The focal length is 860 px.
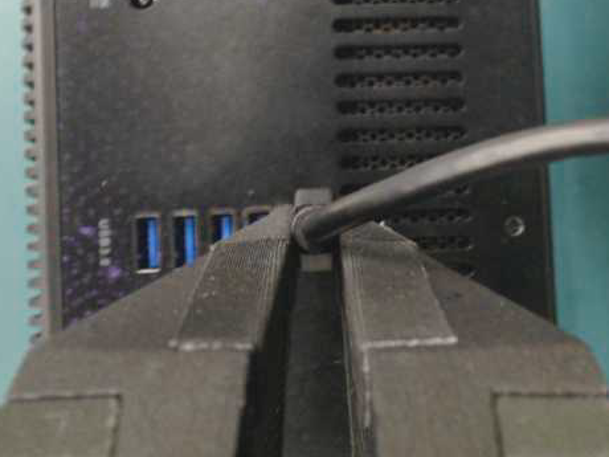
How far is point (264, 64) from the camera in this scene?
18.6 centimetres

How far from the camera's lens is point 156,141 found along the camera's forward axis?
18.5 cm

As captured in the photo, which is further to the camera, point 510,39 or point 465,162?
point 510,39

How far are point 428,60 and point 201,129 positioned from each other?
0.05 metres

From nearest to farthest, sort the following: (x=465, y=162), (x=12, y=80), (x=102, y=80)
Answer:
(x=465, y=162) → (x=102, y=80) → (x=12, y=80)

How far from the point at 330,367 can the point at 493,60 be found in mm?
76

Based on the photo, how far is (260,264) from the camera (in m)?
0.12

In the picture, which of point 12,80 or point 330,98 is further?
point 12,80

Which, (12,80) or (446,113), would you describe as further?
(12,80)

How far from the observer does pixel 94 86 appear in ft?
0.60

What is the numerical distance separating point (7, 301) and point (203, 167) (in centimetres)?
18.5

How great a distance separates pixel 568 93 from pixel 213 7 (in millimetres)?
211

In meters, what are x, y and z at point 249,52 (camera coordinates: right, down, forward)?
(-0.012, -0.038, 0.186)

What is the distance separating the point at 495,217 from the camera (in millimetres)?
189

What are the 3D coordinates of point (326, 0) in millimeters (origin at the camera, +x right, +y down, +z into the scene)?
(5, -50, 187)

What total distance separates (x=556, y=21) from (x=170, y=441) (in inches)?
12.35

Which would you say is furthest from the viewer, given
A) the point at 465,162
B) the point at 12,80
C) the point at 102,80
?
the point at 12,80

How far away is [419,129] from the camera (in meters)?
0.19

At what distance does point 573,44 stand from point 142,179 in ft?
0.76

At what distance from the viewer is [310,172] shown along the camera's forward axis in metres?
0.19

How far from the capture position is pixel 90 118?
0.18 m

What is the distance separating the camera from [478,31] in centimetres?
18.9

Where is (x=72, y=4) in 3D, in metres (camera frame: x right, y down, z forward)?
(-0.049, -0.048, 0.183)
